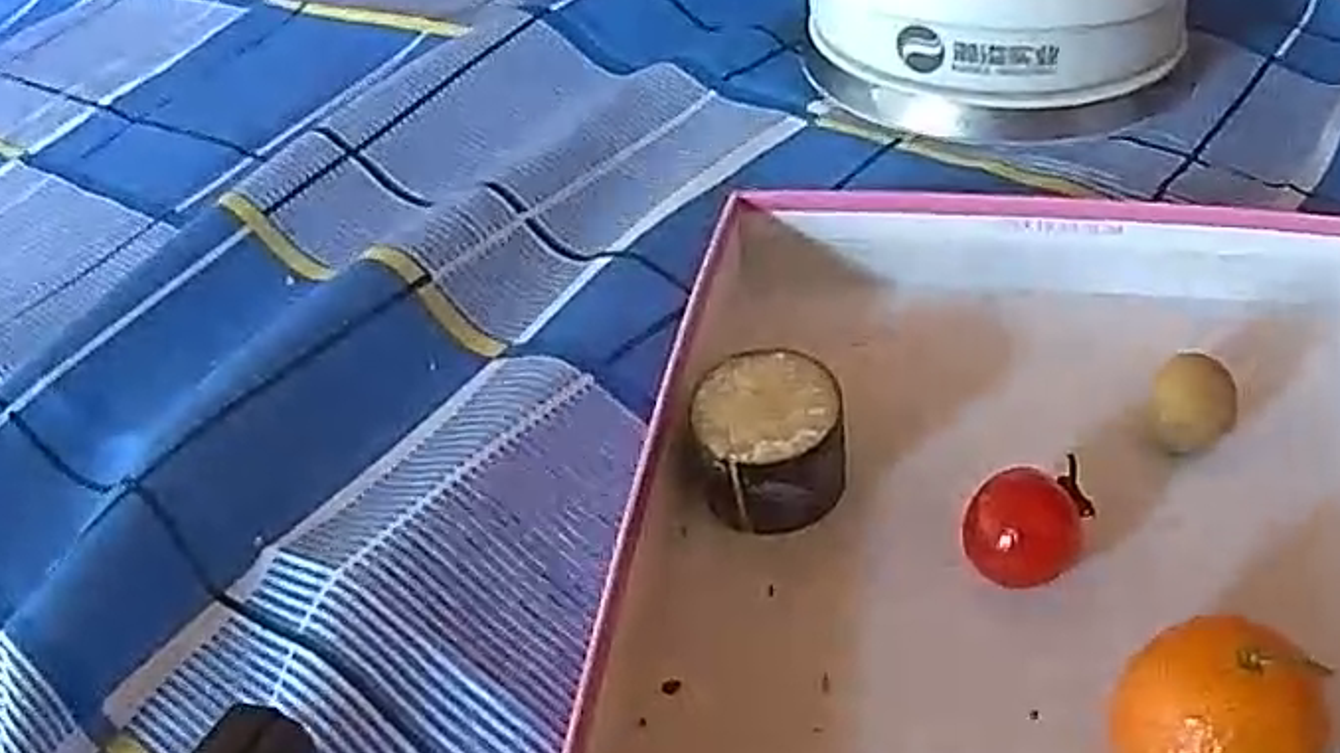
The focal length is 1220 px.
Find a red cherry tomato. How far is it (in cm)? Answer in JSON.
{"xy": [1022, 528], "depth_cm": 25.7}
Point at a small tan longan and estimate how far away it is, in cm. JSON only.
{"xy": [1194, 404], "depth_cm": 29.8}
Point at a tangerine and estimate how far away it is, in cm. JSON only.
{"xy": [1216, 720], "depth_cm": 20.3}
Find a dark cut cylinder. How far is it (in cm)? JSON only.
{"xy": [765, 437], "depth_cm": 27.3}
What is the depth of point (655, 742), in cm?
24.0
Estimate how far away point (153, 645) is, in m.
0.26
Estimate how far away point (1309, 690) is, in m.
0.21
